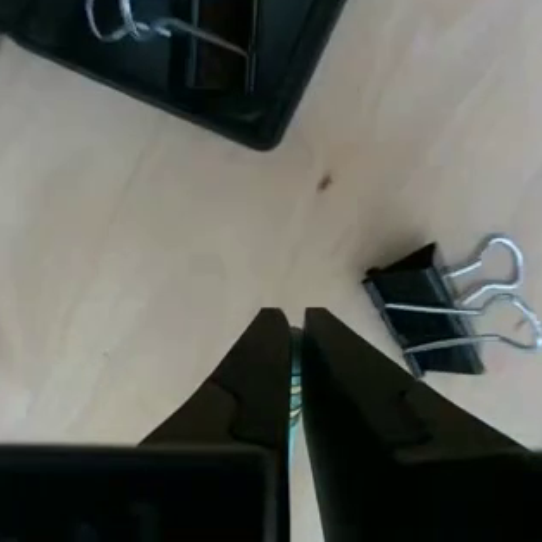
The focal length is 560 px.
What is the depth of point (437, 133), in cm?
15.0
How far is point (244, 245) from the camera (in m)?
0.155
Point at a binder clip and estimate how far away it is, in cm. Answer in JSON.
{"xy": [428, 315], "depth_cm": 15.8}
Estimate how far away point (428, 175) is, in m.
0.153
